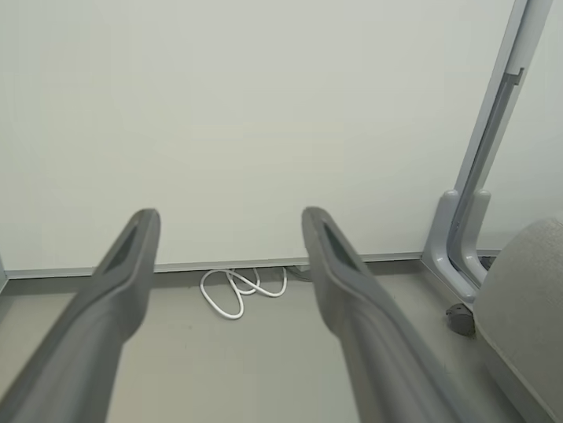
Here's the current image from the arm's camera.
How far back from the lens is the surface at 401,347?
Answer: 6.4 cm
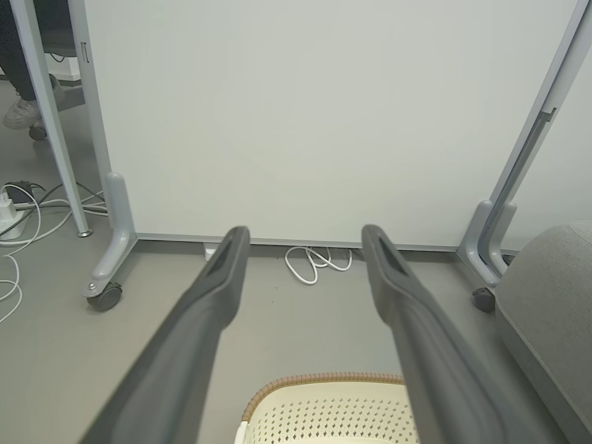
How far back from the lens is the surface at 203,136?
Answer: 67.2 cm
